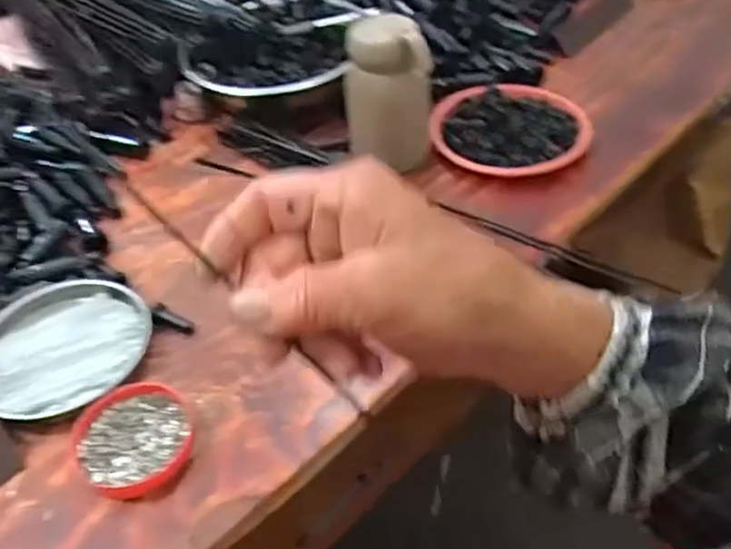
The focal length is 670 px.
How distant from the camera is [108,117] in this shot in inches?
29.29

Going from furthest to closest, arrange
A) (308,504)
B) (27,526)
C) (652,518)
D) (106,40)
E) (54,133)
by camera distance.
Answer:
(308,504) > (106,40) > (54,133) > (27,526) > (652,518)

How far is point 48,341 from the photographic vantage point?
0.553 metres

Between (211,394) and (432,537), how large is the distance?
789 mm

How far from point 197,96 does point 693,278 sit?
1.196 m

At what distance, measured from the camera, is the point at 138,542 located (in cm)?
42.0

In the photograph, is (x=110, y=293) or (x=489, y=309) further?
(x=110, y=293)

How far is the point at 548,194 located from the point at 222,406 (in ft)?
1.233

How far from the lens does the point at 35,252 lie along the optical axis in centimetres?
60.3

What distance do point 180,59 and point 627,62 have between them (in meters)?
0.529

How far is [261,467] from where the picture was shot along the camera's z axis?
44.8 cm

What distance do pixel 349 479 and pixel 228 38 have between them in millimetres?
863

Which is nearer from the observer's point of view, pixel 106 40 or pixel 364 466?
pixel 106 40

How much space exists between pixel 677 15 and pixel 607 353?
32.97 inches

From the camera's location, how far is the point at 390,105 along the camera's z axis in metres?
0.630

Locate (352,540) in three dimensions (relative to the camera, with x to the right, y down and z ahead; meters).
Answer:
(-0.023, 0.472, 1.194)

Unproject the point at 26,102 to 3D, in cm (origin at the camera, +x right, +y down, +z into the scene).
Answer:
(-42.5, -21.7, 84.5)

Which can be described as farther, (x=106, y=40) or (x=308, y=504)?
(x=308, y=504)

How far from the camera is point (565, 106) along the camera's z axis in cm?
72.8

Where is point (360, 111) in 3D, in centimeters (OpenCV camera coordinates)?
(-0.4, -15.7, 64.7)

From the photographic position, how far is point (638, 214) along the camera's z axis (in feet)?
5.164

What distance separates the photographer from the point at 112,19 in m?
0.848

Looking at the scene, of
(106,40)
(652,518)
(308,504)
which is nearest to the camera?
(652,518)
